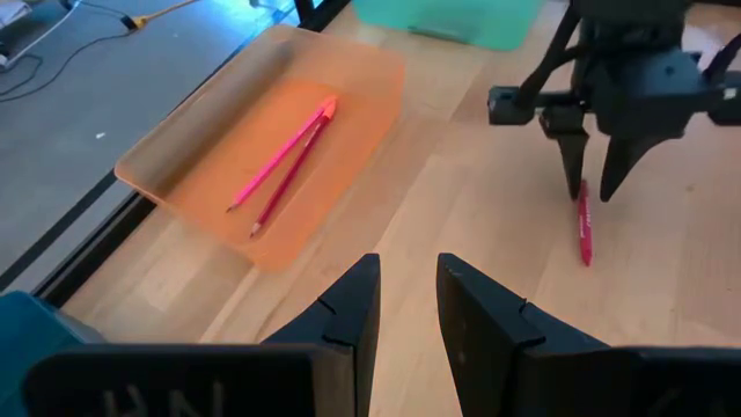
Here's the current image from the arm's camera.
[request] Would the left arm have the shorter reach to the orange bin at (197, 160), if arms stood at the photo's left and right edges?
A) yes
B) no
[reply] A)
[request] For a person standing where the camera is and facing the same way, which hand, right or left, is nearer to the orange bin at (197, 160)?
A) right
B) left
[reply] B)
